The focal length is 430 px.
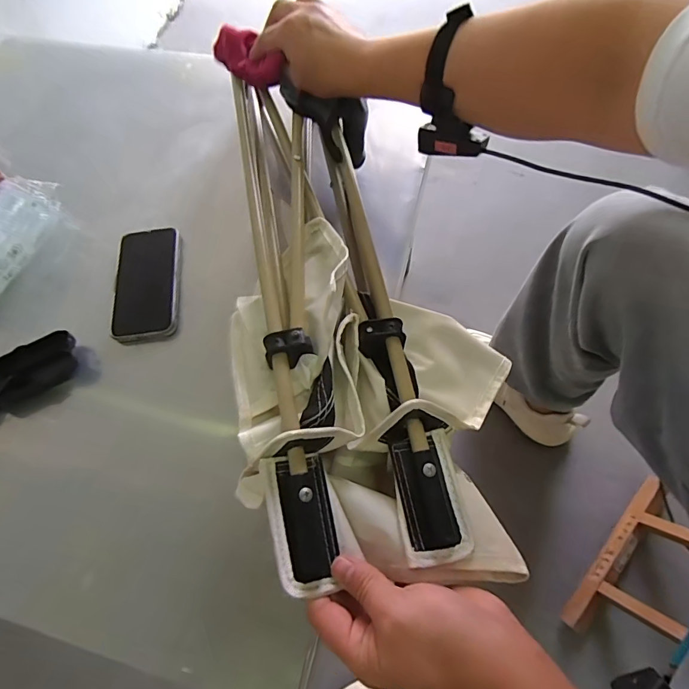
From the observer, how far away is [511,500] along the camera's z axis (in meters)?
0.877

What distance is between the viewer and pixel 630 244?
0.402m

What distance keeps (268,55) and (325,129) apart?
10.1 centimetres

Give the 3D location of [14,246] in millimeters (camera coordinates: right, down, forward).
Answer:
(-393, -117, 510)

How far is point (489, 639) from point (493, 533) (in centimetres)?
8.4

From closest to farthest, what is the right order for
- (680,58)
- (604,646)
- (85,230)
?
(680,58)
(85,230)
(604,646)

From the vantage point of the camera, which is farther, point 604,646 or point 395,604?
point 604,646

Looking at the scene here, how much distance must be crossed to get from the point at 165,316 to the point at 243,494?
0.820 ft

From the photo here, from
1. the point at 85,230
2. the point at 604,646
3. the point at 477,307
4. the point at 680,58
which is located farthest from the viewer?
the point at 477,307

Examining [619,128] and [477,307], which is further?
[477,307]

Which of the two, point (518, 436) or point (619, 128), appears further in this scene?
point (518, 436)

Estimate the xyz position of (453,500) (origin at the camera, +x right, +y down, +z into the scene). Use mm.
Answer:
(86, 123, 336)

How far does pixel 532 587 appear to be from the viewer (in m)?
0.800

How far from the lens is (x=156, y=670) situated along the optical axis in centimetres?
40.1

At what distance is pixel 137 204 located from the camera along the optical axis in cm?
59.8

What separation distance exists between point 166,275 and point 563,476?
2.735 feet

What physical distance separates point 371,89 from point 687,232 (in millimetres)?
333

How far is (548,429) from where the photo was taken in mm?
839

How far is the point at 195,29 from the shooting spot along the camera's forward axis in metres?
1.565

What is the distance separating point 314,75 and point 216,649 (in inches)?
24.06

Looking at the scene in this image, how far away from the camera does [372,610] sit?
0.283 meters

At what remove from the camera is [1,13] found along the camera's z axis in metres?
1.005

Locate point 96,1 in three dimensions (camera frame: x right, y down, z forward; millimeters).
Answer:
(-709, -981, 1225)
